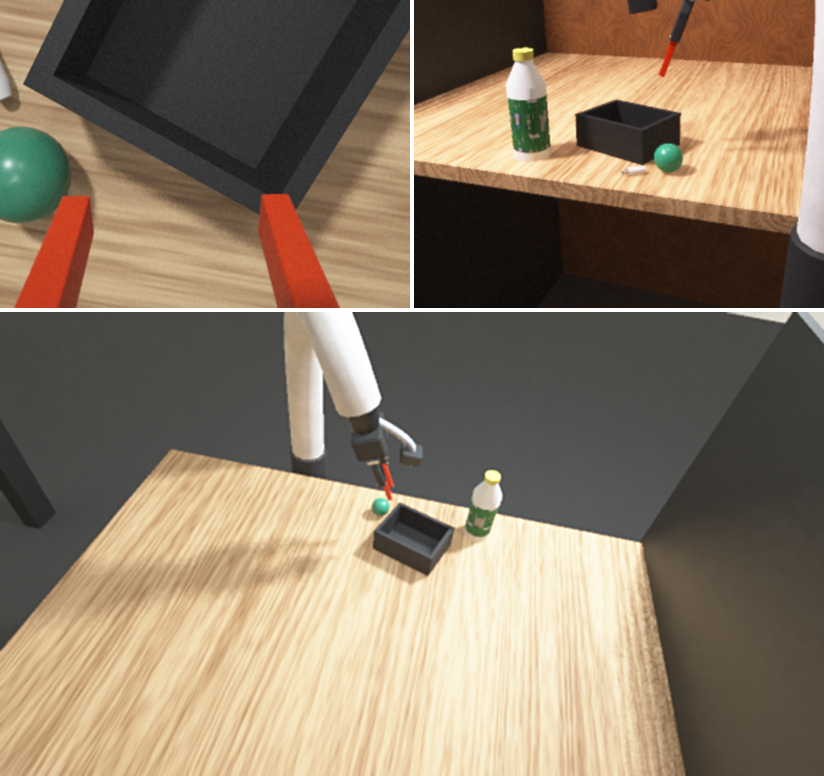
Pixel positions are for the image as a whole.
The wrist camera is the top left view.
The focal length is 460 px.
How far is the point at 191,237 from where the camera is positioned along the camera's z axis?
23.0 cm

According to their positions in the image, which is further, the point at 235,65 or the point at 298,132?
the point at 235,65

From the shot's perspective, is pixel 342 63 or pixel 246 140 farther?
pixel 246 140

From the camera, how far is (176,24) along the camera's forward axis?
209 mm

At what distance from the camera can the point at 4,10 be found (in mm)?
207

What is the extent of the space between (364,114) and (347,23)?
0.045 meters

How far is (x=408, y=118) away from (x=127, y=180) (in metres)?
0.138

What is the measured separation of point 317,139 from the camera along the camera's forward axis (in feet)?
0.544

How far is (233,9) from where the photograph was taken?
0.684ft

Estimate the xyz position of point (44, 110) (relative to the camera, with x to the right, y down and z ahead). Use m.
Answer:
(-0.077, -0.021, 0.216)

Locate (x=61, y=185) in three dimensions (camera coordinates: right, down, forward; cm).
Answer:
(-6.1, 1.4, 19.3)

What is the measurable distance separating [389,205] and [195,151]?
4.50 inches

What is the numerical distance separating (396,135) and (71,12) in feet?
0.522

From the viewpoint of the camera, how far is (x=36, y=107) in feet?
0.707

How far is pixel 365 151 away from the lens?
226 millimetres

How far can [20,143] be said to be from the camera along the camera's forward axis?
0.184 metres

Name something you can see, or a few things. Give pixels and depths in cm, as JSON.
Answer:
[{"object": "ball", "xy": [19, 174], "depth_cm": 17.9}]
